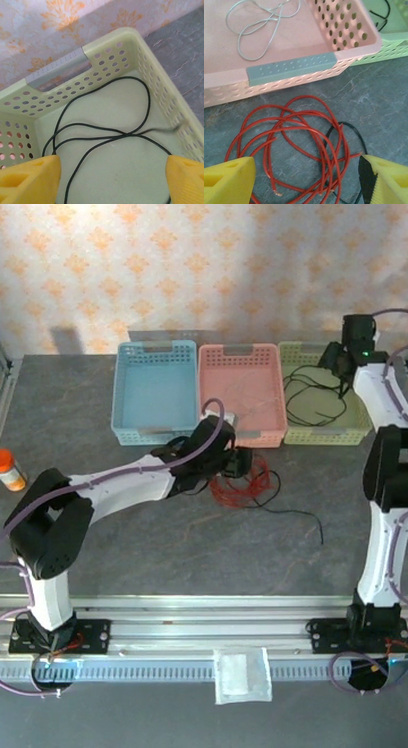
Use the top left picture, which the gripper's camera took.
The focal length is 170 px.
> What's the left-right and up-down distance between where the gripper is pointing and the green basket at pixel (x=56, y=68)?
Left by 2.7 in, then up by 0.8 in
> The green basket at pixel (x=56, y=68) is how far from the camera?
About 7.7 in
